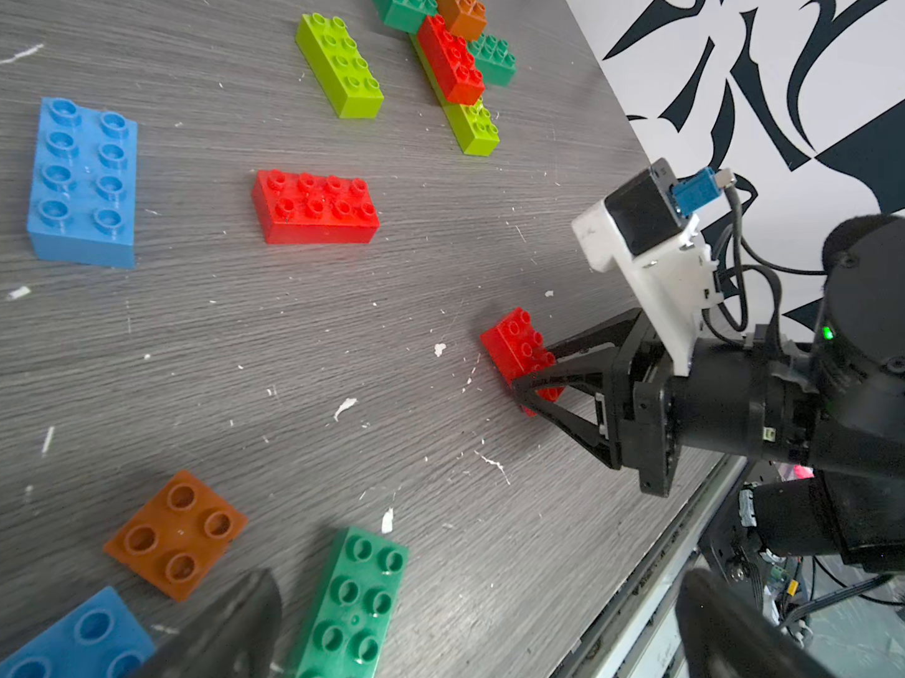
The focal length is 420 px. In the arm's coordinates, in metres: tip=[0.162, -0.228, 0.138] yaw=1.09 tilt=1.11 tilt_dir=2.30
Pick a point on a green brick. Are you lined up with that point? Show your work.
Green brick: pixel (344, 623)
Where the gripper would land, going straight down: (322, 605)
Offset right in the picture ≈ 0.010 m
Offset up in the picture ≈ -0.006 m
Picture right, in the arm's axes = (cos(yaw), sin(yaw)) = (cos(1.09), sin(1.09)) = (0.462, 0.887)
Picture up, in the arm's axes = (-sin(yaw), cos(yaw)) = (-0.887, 0.462)
Move = offset right × picture right + offset up × picture up = 0.010 × (0.462, 0.887) + (-0.006) × (-0.887, 0.462) = (0.010, 0.006) m
Goal = tip + move = (0.162, -0.228) + (0.010, 0.006) = (0.172, -0.222) m
Distance to move = √(0.010² + 0.006²) = 0.012 m
Lined up (within 0.02 m)? 0.012 < 0.02, so yes
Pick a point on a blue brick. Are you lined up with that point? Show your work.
Blue brick: pixel (30, 672)
Where the gripper would land, going straight down: (322, 605)
Offset right in the picture ≈ -0.082 m
Offset up in the picture ≈ -0.017 m
Picture right, in the arm's axes = (cos(yaw), sin(yaw)) = (cos(1.09), sin(1.09)) = (0.462, 0.887)
Picture up, in the arm's axes = (-sin(yaw), cos(yaw)) = (-0.887, 0.462)
Move = offset right × picture right + offset up × picture up = -0.082 × (0.462, 0.887) + (-0.017) × (-0.887, 0.462) = (-0.023, -0.081) m
Goal = tip + move = (0.162, -0.228) + (-0.023, -0.081) = (0.139, -0.309) m
Distance to move = √((-0.023)² + (-0.081)²) = 0.084 m
Lined up (within 0.02 m)? 0.084 ≥ 0.02, so no
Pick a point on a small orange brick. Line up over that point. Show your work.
Small orange brick: pixel (177, 534)
Where the gripper would land, going straight down: (322, 605)
Offset right in the picture ≈ -0.057 m
Offset up in the picture ≈ 0.020 m
Picture right, in the arm's axes = (cos(yaw), sin(yaw)) = (cos(1.09), sin(1.09)) = (0.462, 0.887)
Picture up, in the arm's axes = (-sin(yaw), cos(yaw)) = (-0.887, 0.462)
Move = offset right × picture right + offset up × picture up = -0.057 × (0.462, 0.887) + 0.020 × (-0.887, 0.462) = (-0.044, -0.041) m
Goal = tip + move = (0.162, -0.228) + (-0.044, -0.041) = (0.118, -0.269) m
Distance to move = √((-0.044)² + (-0.041)²) = 0.060 m
Lined up already (within 0.02 m)? 0.060 ≥ 0.02, so no
